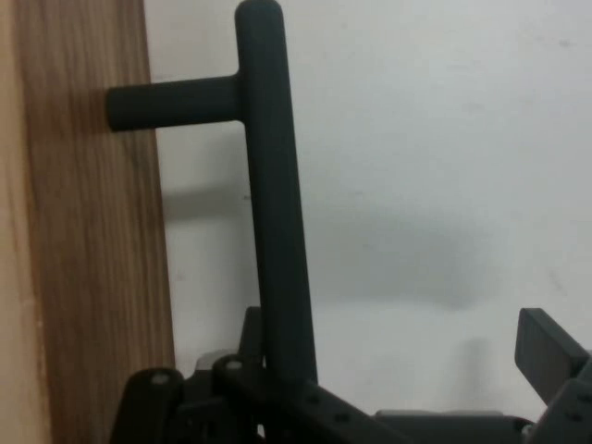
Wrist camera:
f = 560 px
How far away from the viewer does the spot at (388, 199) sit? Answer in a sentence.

The depth is 244 millimeters.

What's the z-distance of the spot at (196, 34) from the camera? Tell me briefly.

Roughly 251 millimeters.

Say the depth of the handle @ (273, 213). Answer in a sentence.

I'd estimate 135 millimeters.

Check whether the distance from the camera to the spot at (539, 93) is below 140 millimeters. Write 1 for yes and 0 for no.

0

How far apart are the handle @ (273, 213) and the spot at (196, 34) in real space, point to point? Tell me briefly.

Around 147 millimeters.

